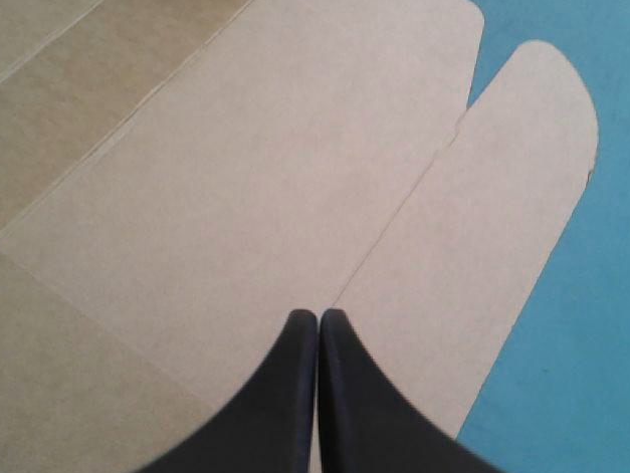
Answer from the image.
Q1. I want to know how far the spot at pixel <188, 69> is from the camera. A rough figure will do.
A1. 35 centimeters

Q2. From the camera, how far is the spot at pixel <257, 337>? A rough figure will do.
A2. 29 centimeters

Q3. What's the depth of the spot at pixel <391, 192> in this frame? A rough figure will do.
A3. 34 centimeters

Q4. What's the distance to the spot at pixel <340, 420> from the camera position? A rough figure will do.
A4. 8 centimeters

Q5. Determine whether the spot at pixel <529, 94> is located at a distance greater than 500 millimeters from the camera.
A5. No

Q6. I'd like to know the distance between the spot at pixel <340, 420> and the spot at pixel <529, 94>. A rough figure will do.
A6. 37 centimeters

